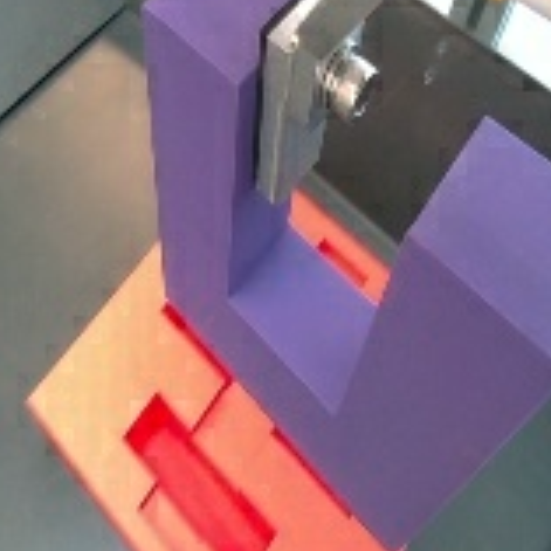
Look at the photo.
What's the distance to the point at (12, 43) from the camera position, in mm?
509 mm, roughly.

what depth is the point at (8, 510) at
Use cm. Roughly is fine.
I'd estimate 38 cm.

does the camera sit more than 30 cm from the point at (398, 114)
Yes

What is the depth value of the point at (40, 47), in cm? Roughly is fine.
Roughly 53 cm from the viewpoint.

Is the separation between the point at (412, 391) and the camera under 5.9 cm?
No

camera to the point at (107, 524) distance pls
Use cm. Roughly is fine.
Roughly 39 cm from the viewpoint.

